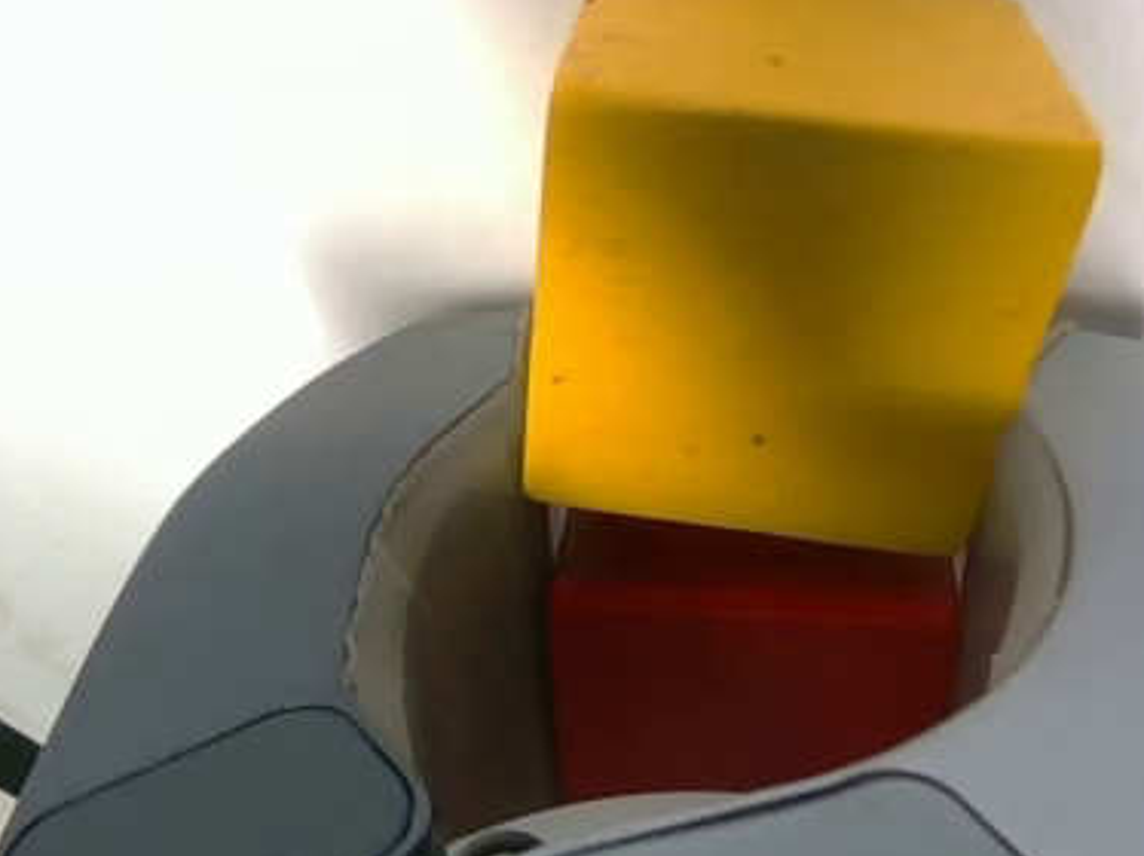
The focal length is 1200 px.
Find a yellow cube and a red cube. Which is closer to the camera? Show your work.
Yellow cube: pixel (821, 181), depth ≈ 8.7 cm
Red cube: pixel (726, 661), depth ≈ 11.2 cm
Compare the depths: 8.7 < 11.2
Answer: yellow cube
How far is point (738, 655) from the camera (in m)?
0.111
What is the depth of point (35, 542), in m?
0.179
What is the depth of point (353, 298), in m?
0.146
